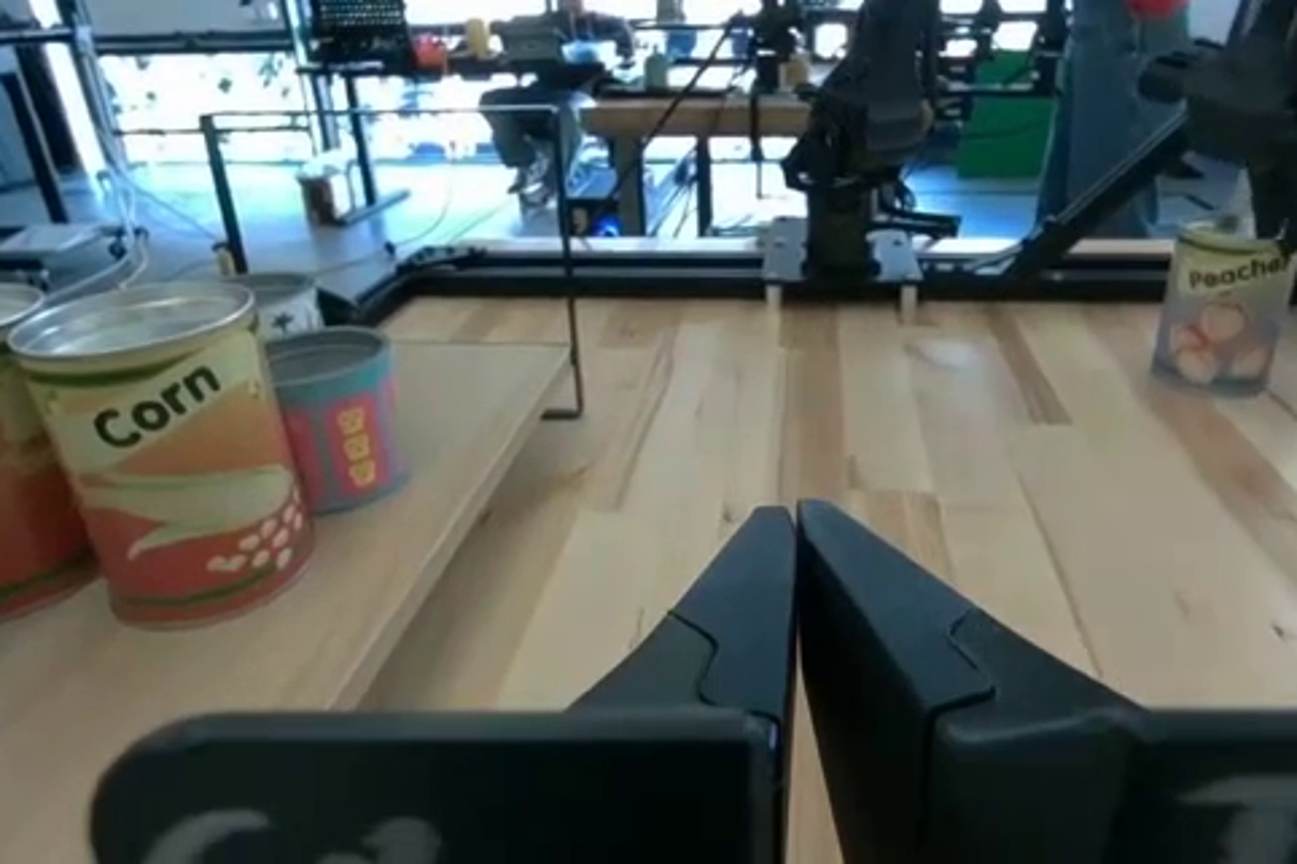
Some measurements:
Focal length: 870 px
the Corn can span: 0.11 m.
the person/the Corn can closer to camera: The Corn can.
